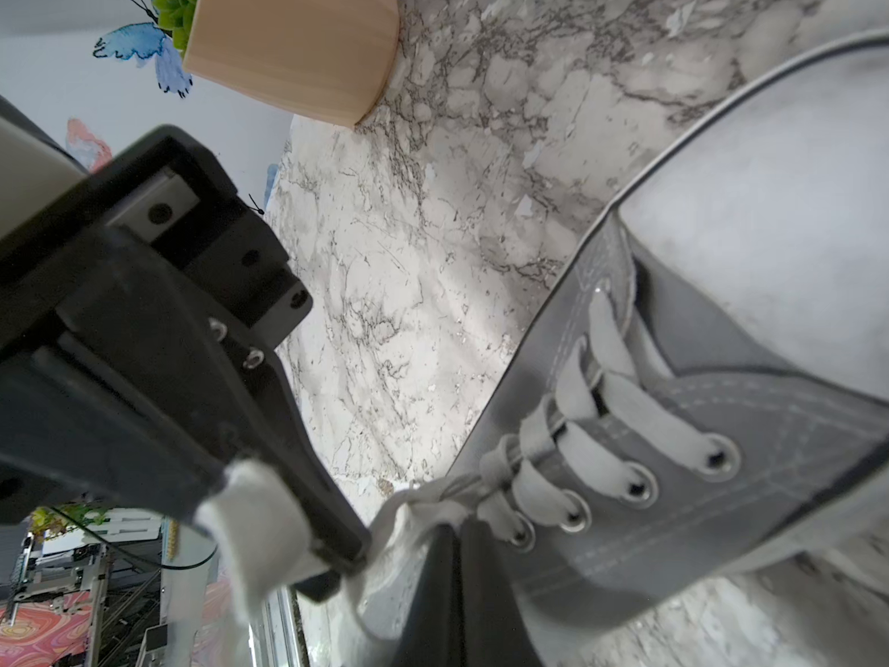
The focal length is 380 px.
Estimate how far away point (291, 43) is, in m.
0.251
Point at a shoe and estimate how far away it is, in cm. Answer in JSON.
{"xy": [746, 386], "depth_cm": 7.2}
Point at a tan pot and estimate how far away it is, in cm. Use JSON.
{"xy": [302, 50], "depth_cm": 25.7}
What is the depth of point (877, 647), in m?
0.084
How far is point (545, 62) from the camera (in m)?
0.181
